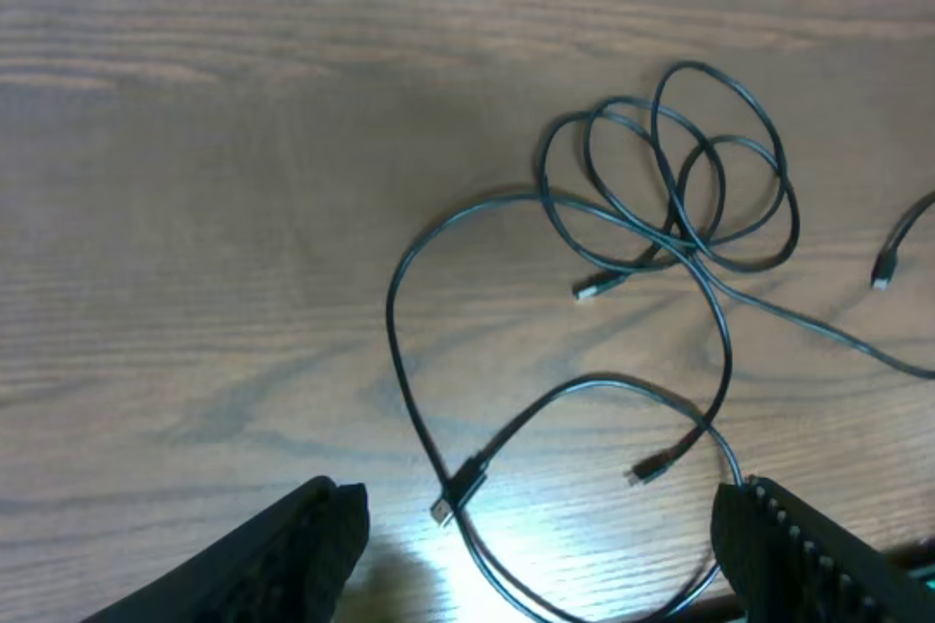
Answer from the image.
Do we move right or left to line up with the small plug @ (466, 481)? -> left
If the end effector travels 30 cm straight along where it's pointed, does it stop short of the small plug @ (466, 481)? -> no
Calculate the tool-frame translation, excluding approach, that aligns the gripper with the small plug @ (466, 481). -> left 4.6 cm, then down 17.4 cm
